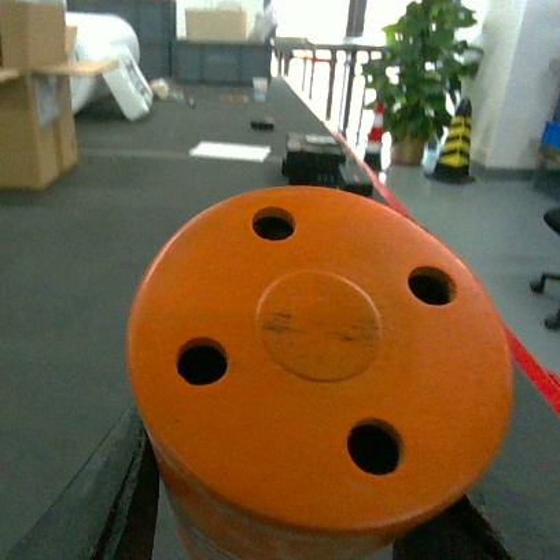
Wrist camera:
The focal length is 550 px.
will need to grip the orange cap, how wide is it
That'd be about 4.6 centimeters.
